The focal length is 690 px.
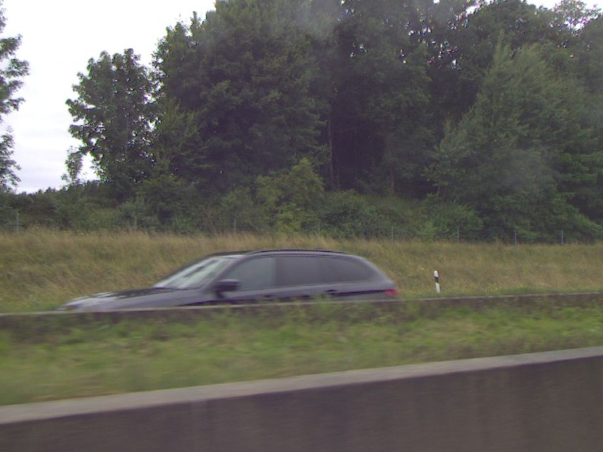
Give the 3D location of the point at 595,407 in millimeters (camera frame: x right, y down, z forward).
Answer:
(1515, 904, 3721)

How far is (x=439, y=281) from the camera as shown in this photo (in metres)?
6.86

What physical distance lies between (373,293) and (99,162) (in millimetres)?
42064

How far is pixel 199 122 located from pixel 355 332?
4492cm

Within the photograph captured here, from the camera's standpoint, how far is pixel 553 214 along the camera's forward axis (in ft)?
196

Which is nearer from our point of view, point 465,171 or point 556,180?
point 465,171

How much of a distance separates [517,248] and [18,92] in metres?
30.0

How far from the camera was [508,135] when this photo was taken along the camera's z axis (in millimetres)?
56305

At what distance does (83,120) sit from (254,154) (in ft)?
43.4

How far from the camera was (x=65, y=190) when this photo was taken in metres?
38.2

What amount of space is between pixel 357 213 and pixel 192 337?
149 ft

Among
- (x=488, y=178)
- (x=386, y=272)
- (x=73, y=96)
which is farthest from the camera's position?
(x=488, y=178)

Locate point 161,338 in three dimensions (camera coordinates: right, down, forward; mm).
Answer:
(-902, 698, 4413)

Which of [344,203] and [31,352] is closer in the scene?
[31,352]

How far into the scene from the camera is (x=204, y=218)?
4524 cm

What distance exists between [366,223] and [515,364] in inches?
1833

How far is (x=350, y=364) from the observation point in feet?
10.2

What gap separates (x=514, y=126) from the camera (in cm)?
5717

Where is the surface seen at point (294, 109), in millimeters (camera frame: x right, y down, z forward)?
(-603, -8274, 51572)

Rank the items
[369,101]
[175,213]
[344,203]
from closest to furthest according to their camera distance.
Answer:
[175,213] < [344,203] < [369,101]

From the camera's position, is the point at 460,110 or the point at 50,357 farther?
the point at 460,110

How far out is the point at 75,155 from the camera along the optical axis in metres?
38.5

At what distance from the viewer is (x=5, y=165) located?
3546 cm
